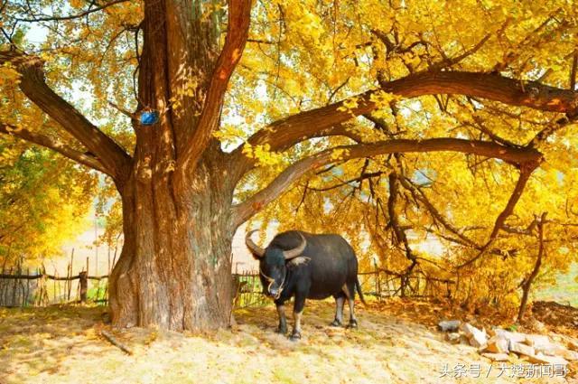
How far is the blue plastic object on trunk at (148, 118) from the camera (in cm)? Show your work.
Edges: (139, 117), (158, 117)
Physical size ≈ 26.0 cm
Size in the image = 158 − 139 = 19 px
Focal length ≈ 480 px
Distance from the camera = focal length × physical size / size in the image = 480 × 26.0 / 19 = 656.8 cm
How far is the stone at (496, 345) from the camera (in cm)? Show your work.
Edges: (486, 345), (508, 345)
Physical size ≈ 35.6 cm
Size in the image = 508 − 486 = 22 px
Distance from the camera = focal length × physical size / size in the image = 480 × 35.6 / 22 = 776.7 cm
